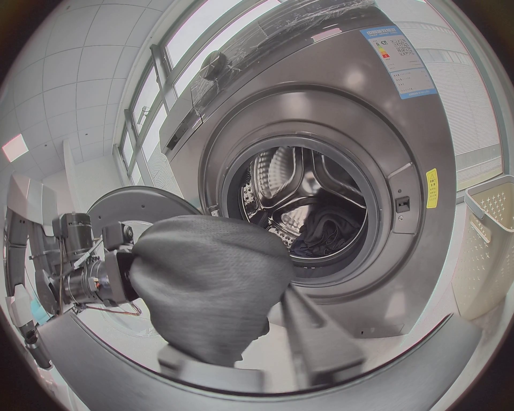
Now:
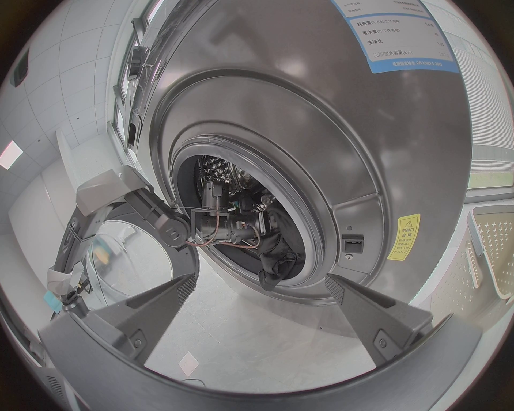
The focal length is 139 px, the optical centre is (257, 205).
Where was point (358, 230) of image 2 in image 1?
[405, 192]
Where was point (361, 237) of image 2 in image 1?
[407, 197]
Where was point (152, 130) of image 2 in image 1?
[216, 128]
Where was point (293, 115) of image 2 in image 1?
[365, 119]
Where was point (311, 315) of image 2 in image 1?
[355, 315]
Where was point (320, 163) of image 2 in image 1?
[379, 147]
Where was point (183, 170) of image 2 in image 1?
[242, 167]
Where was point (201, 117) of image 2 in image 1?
[289, 116]
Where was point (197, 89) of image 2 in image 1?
[292, 95]
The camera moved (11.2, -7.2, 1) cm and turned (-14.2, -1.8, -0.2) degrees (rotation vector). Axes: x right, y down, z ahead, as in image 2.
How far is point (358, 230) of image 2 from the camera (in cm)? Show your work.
Same point in image 1: (405, 192)
Lens distortion: too large to triangulate
Depth by eye ≈ 10.6 cm
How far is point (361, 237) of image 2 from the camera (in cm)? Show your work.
Same point in image 1: (407, 197)
Lens distortion: too large to triangulate
Depth by eye ≈ 10.8 cm
